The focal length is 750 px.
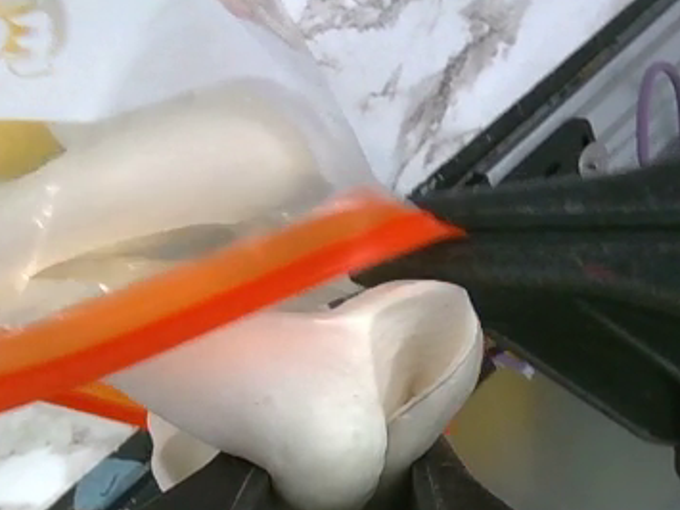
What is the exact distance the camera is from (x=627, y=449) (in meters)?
0.650

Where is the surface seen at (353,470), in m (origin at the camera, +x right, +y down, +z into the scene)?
(0.002, 0.031, 0.106)

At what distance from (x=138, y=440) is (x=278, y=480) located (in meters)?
0.310

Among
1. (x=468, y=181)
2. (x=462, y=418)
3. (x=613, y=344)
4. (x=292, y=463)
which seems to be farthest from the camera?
(x=462, y=418)

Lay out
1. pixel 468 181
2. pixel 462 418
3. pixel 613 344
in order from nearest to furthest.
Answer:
pixel 613 344, pixel 468 181, pixel 462 418

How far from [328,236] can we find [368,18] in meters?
0.327

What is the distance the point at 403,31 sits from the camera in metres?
0.428

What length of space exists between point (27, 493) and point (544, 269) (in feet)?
1.093

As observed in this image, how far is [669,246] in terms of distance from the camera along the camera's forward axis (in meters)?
0.110

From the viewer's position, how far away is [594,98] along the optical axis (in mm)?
521

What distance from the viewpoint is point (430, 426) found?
11.5 cm

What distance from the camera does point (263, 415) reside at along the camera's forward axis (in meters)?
0.108

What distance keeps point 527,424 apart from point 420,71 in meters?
0.282

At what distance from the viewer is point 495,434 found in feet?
1.792

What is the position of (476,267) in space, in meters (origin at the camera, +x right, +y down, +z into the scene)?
(0.022, 0.002, 0.119)

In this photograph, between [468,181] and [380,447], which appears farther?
[468,181]

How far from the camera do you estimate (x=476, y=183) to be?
47.8 cm

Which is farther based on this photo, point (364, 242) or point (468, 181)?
point (468, 181)

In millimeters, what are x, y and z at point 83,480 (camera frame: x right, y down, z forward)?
(-136, 119, 392)

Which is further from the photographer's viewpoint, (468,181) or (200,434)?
(468,181)

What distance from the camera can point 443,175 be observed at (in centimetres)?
46.6

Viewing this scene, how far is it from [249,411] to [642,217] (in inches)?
2.60

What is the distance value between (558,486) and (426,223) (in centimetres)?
55.3
